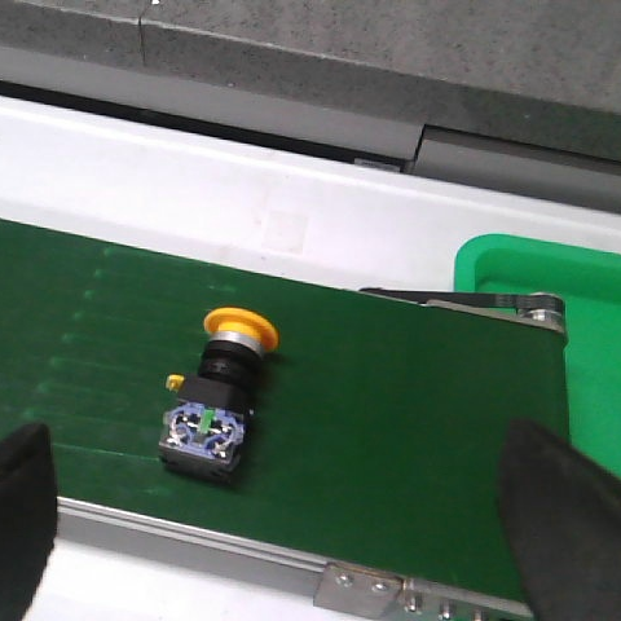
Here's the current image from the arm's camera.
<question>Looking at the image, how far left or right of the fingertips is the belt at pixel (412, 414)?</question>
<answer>6.3 centimeters to the right</answer>
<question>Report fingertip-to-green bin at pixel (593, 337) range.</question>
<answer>about 38.2 centimeters</answer>
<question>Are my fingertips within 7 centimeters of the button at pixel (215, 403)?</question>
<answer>no</answer>
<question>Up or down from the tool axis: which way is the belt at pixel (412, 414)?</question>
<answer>down</answer>
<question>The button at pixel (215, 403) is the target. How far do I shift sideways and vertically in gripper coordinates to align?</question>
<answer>3.2 centimeters to the left, 7.4 centimeters down</answer>
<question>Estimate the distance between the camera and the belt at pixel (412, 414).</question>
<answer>about 31.9 centimeters</answer>
